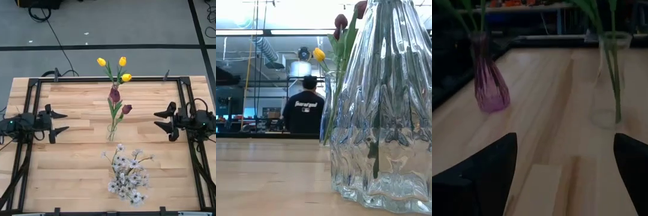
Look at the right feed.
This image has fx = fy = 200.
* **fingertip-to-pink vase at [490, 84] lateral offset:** 12.8 centimetres left
